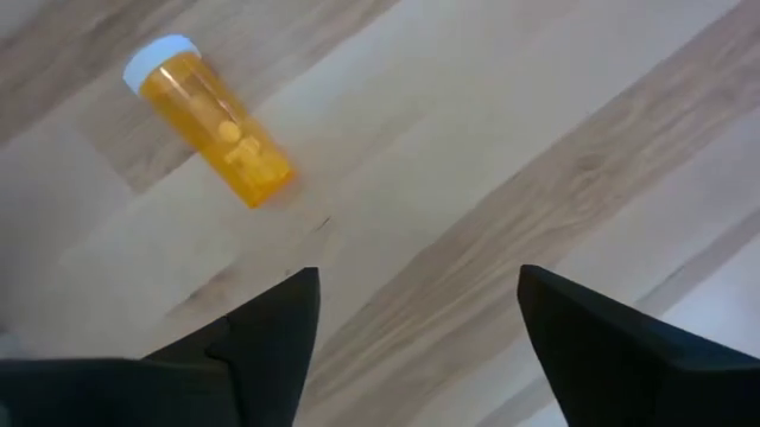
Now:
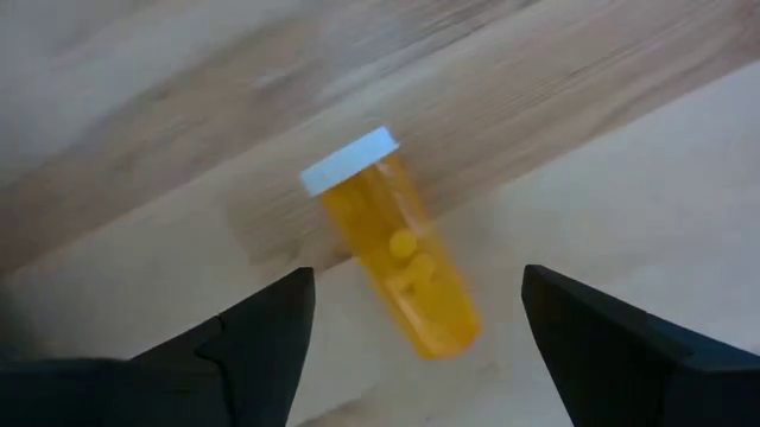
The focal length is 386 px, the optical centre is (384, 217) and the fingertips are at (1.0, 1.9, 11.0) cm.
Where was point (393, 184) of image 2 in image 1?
[203, 79]
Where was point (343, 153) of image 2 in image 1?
[147, 51]
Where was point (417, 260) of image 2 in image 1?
[243, 143]
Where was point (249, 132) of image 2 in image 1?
[90, 66]
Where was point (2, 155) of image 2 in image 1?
out of view
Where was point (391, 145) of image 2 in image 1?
[186, 45]
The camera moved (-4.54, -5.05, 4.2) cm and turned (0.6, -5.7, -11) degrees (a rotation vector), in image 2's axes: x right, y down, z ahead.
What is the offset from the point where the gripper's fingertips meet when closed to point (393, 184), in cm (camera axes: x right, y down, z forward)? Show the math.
Match in image 1: (203, 79)
Lens distortion: small
Without the rotation = (203, 79) rotated by (-0.6, 5.7, 11) degrees = (276, 61)
Shift in y = 61 − 184 = -123 px
Pixels from centre = 61 − 217 = -156 px
Depth = (focal length × move down − pixels from centre × move ahead) ÷ shift = (386 × (-5.05) − (-156) × 4.2) ÷ (-123) = (-1949.3 − (-655.2)) ÷ (-123) = -1294.1 ÷ (-123) = 10.5 cm
Right of the camera = (x − centre x) × depth ÷ focal length = (393 − 384) × 10.5 ÷ 386 = 0.2 cm
Down from the camera = (y − centre y) × depth ÷ focal length = (184 − 217) × 10.5 ÷ 386 = -0.9 cm
Offset = (right, down, depth) − fingertips = (0.2, -0.9, 10.5) − (1.0, 1.9, 11.0) = (-0.8, -2.8, -0.5) cm
Is that point where the fingertips would close? no
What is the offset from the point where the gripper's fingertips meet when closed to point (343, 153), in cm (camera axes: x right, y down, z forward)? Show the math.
Match in image 1: (147, 51)
Lens distortion: small
Without the rotation = (147, 51) rotated by (-0.6, 5.7, 11) degrees = (231, 27)
Shift in y = 27 − 153 = -126 px
Pixels from centre = 27 − 217 = -190 px
Depth = (focal length × move down − pixels from centre × move ahead) ÷ shift = (386 × (-5.05) − (-190) × 4.2) ÷ (-126) = (-1949.3 − (-798)) ÷ (-126) = -1151.3 ÷ (-126) = 9.1 cm
Right of the camera = (x − centre x) × depth ÷ focal length = (343 − 384) × 9.1 ÷ 386 = -1.0 cm
Down from the camera = (y − centre y) × depth ÷ focal length = (153 − 217) × 9.1 ÷ 386 = -1.5 cm
Offset = (right, down, depth) − fingertips = (-1.0, -1.5, 9.1) − (1.0, 1.9, 11.0) = (-2.0, -3.4, -1.9) cm
Is that point where the fingertips would close? no
